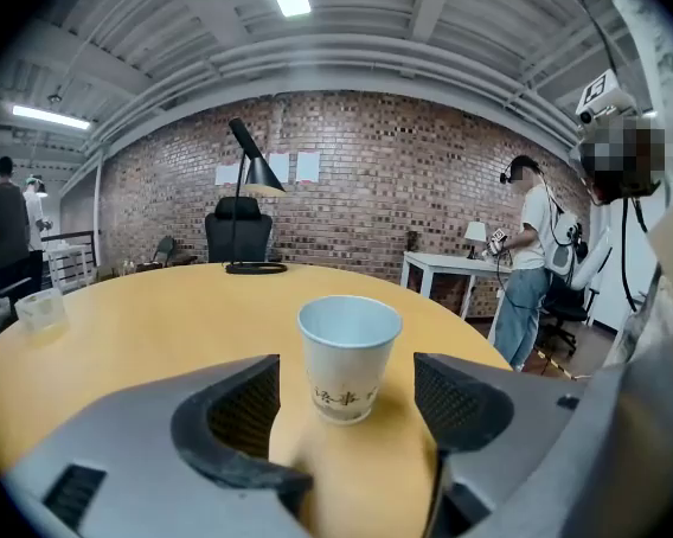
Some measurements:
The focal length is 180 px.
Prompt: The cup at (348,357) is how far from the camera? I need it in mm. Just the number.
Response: 92

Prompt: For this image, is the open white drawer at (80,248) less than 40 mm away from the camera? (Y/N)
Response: No open white drawer in this image

